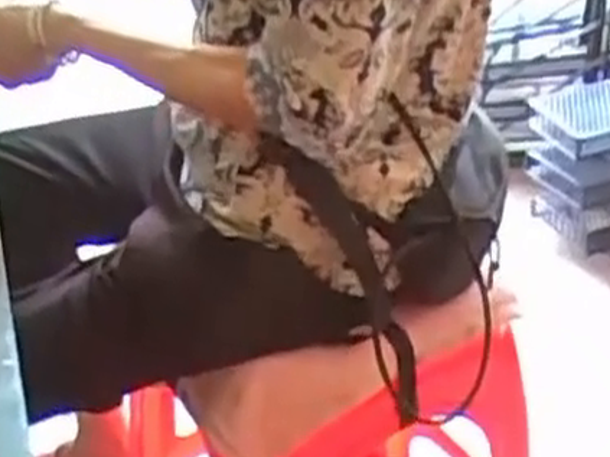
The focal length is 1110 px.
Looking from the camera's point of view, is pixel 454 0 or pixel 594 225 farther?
pixel 594 225

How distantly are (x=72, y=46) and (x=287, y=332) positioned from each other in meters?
0.308

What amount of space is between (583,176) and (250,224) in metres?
1.136

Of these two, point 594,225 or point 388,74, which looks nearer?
point 388,74

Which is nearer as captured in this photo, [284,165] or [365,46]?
[365,46]

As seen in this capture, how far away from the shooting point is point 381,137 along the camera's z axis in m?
0.883

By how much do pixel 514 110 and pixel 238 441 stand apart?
1.336 m

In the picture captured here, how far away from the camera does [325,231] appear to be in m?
0.901

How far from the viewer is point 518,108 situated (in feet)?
6.893

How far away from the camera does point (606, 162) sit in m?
1.950

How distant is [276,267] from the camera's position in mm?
933

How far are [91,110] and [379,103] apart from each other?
0.536 m

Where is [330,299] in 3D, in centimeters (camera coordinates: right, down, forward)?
(2.2, 6.0, 94.5)

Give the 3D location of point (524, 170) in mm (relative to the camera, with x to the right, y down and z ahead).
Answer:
(407, -108, 2061)

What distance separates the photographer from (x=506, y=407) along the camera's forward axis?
3.608ft

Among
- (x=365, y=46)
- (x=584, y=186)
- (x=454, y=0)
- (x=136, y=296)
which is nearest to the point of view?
(x=365, y=46)

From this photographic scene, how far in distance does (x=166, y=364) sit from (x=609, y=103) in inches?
50.31

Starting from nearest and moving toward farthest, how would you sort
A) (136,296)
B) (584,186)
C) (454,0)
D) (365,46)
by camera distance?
(365,46), (454,0), (136,296), (584,186)

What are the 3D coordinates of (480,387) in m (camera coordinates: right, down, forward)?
(0.168, 0.152, 1.070)

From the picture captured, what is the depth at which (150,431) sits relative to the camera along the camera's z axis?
126.6cm

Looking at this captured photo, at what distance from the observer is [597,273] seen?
6.549ft

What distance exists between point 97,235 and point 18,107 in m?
0.179

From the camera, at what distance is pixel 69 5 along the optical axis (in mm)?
1176
